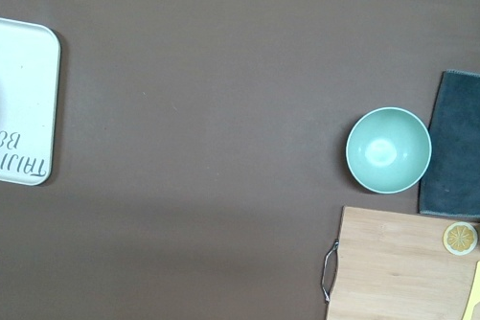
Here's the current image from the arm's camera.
Query: Tell me the distance from the camera to the cutting board. (in inches) No need to be exact.
Result: It's roughly 25 inches from the lens.
Query: Tell me the distance from the camera to the plate at (15, 54). (in inches) No need to be exact.
Result: It's roughly 24 inches from the lens.
Query: Tell me the distance from the camera to the lemon slice. (in inches) No need to be exact.
Result: It's roughly 25 inches from the lens.
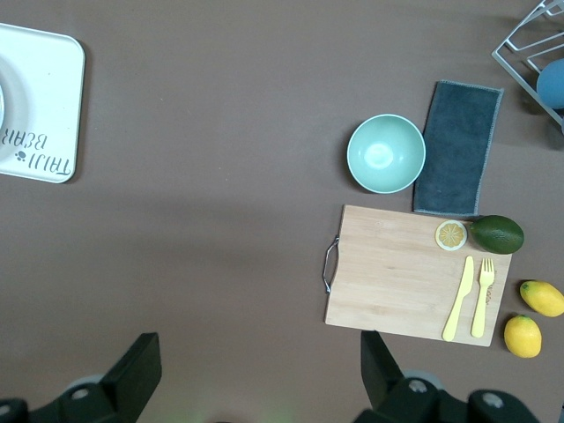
Query: Tell me the distance from the camera to the lemon slice. (in inches) No need to be exact.
Result: It's roughly 25 inches from the lens.
Query: Tell me the distance from the camera to the cutting board. (in inches) No need to be exact.
Result: It's roughly 25 inches from the lens.
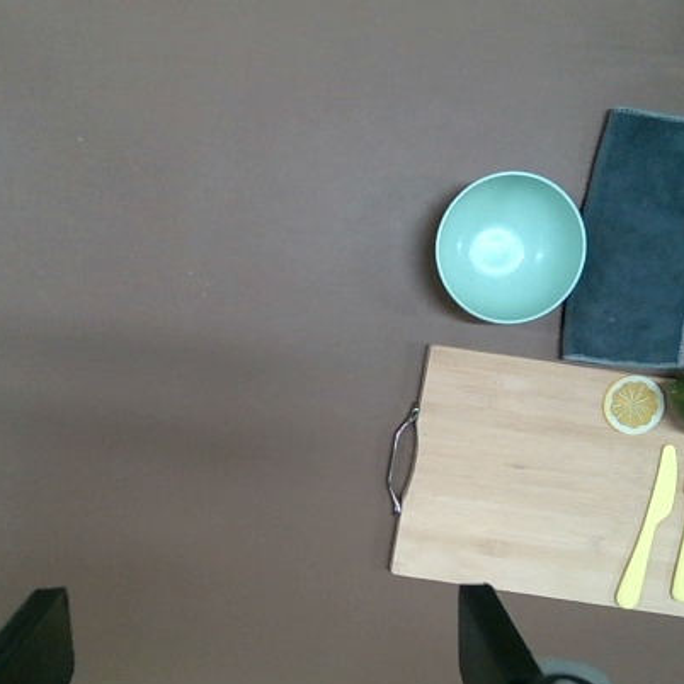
Query: Tell me the distance from the camera to the cutting board. (in inches) No need to be exact.
Result: It's roughly 26 inches from the lens.
Query: Tell me the distance from the camera to the lemon slice. (in inches) No need to be exact.
Result: It's roughly 25 inches from the lens.
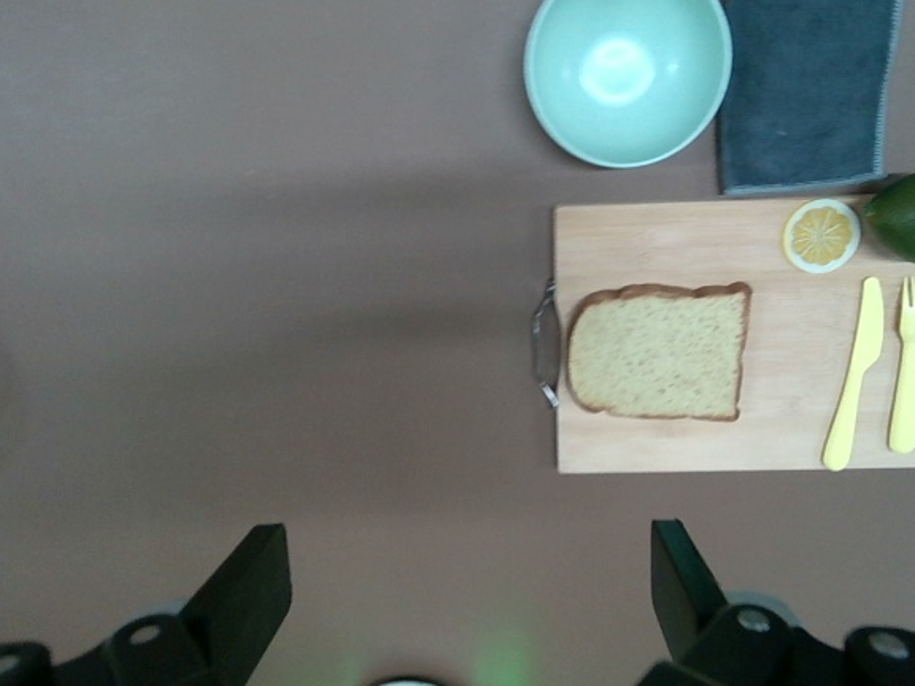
Query: Tell me the distance from the camera to the wooden cutting board. (in inches) No need to be exact.
Result: It's roughly 19 inches from the lens.
Query: Tell me the distance from the camera to the lemon slice. (in inches) No need to be exact.
Result: It's roughly 18 inches from the lens.
